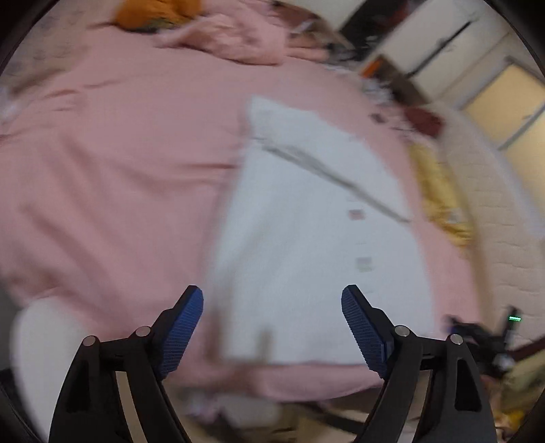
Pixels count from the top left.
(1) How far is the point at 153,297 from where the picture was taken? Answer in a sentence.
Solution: Along the camera's viewing axis, the point at 153,297 is 163 mm out.
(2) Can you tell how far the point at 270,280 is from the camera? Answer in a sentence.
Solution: The point at 270,280 is at a depth of 234 mm.
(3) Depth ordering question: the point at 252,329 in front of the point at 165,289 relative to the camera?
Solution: No.
